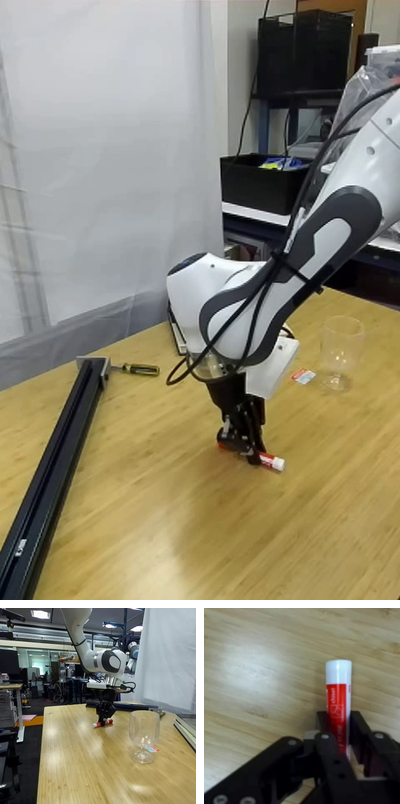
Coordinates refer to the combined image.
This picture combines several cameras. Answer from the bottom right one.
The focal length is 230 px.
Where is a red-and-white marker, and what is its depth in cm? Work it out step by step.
Pixel: (337, 695)
Opposite edges: (327, 710), (350, 710)
Span in the image = 350 - 327 = 23 px
True span ≈ 1.6 cm
Distance from the camera = focal length × true span / span in the image = 230 × 1.6 / 23 = 16.0 cm
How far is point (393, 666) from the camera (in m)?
0.175
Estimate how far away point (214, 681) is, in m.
0.178
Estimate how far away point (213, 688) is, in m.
0.178
